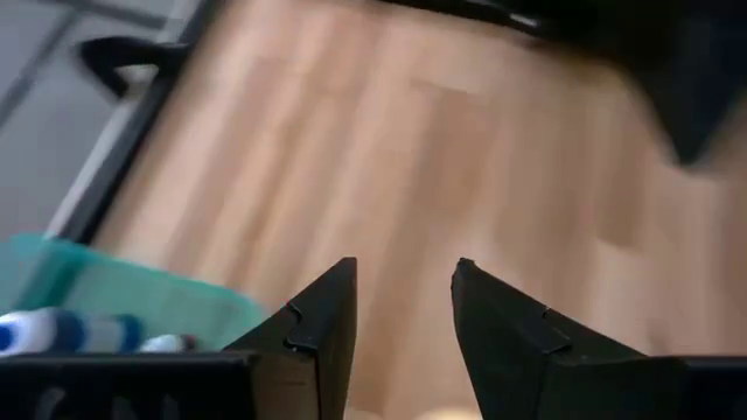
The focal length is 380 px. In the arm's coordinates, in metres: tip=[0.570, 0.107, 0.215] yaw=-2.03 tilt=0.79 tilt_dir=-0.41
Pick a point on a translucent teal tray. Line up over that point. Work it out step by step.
Translucent teal tray: at (61, 274)
Where the gripper would land: (404, 347)
Offset right in the image ≈ -0.275 m
Offset up in the image ≈ 0.056 m
Image right, in the arm's axes = (cos(yaw), sin(yaw)) = (cos(-2.03), sin(-2.03)) = (-0.443, -0.896)
Image up, in the arm's axes = (-sin(yaw), cos(yaw)) = (0.896, -0.443)
Move = offset right × image right + offset up × image up = -0.275 × (-0.443, -0.896) + 0.056 × (0.896, -0.443) = (0.172, 0.222) m
Target = tip + move = (0.570, 0.107) + (0.172, 0.222) = (0.742, 0.329) m
Distance to move = √(0.172² + 0.222²) = 0.281 m
Already lined up (within 0.02 m)? 0.281 ≥ 0.02, so no
